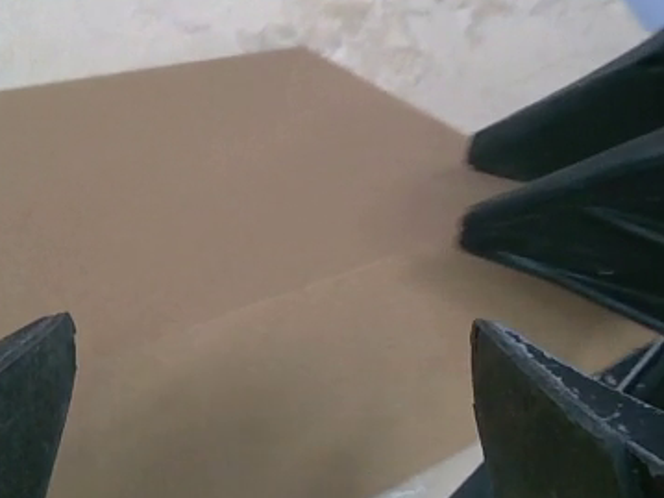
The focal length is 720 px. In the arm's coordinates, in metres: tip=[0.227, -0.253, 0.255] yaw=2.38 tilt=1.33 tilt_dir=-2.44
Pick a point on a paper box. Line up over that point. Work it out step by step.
Paper box: pixel (328, 334)
Going straight down, the gripper lands at: (204, 382)
Gap right in the image ≈ 0.034 m
Gap up in the image ≈ 0.018 m
Image right, in the arm's axes = (cos(yaw), sin(yaw)) = (cos(2.38), sin(2.38)) = (-0.724, 0.690)
Image up, in the arm's axes = (-sin(yaw), cos(yaw)) = (-0.690, -0.724)
Move = gap right × image right + gap up × image up = 0.034 × (-0.724, 0.690) + 0.018 × (-0.690, -0.724) = (-0.037, 0.010) m
New position = tip + move = (0.227, -0.253) + (-0.037, 0.010) = (0.190, -0.243) m
Distance to move = √((-0.037)² + 0.010²) = 0.038 m
Lined up before moving (within 0.02 m)? 0.038 ≥ 0.02, so no
